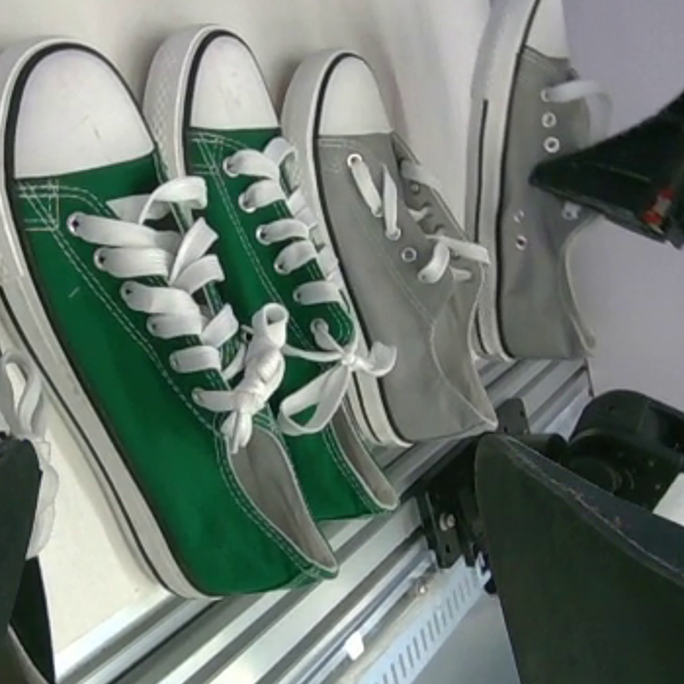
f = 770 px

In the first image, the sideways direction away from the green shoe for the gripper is right.
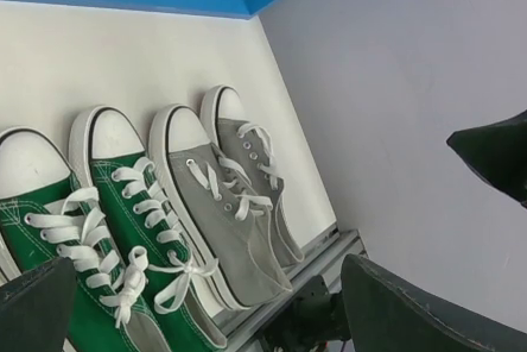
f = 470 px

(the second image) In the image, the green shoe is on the left.
